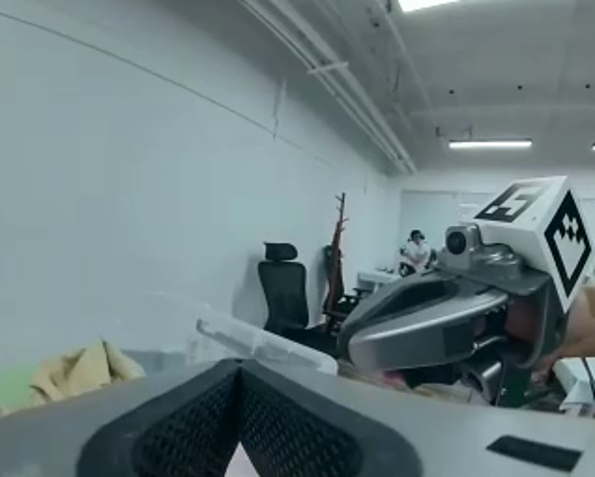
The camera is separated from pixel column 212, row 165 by 1.969 metres.
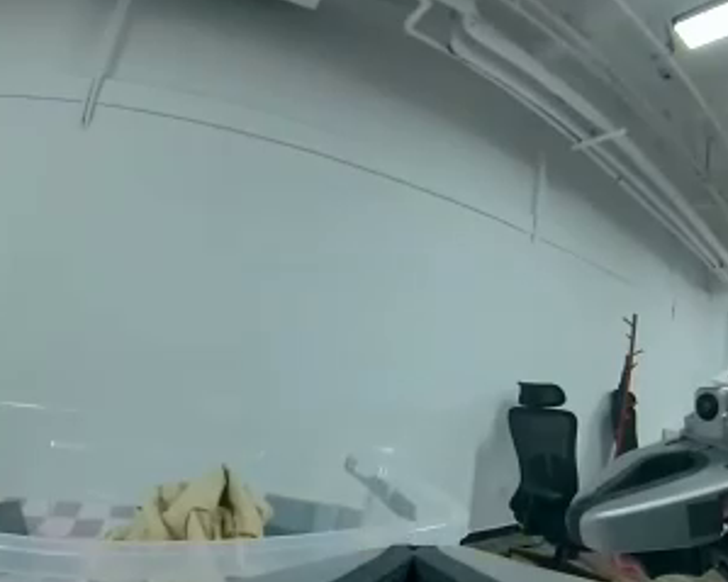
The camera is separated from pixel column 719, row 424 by 0.156 metres.
